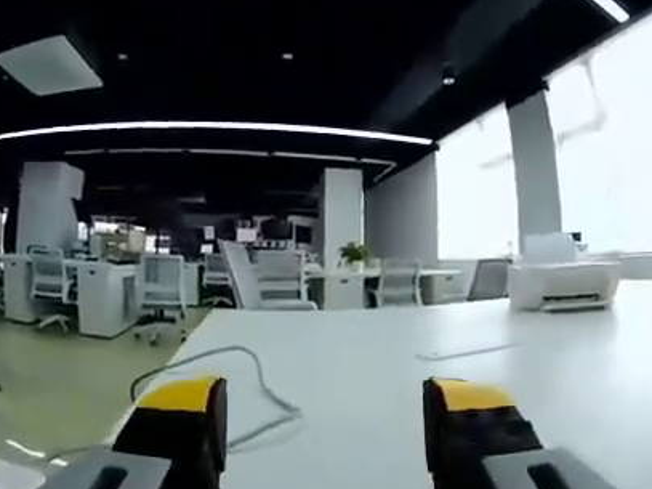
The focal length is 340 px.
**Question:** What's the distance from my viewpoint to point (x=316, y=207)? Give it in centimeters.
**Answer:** Estimated at 625.8 centimeters.

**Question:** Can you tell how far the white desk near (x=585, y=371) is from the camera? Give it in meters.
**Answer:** It's 0.395 meters away.

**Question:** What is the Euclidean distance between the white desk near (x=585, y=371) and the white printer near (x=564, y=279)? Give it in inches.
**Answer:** About 26.0 inches apart.

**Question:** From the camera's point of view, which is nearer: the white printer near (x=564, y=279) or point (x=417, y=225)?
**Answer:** It's the white printer near (x=564, y=279).

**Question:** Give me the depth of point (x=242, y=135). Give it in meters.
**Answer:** Point (x=242, y=135) sits about 4.828 meters away.

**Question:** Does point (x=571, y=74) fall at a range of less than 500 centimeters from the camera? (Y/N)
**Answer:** Y.

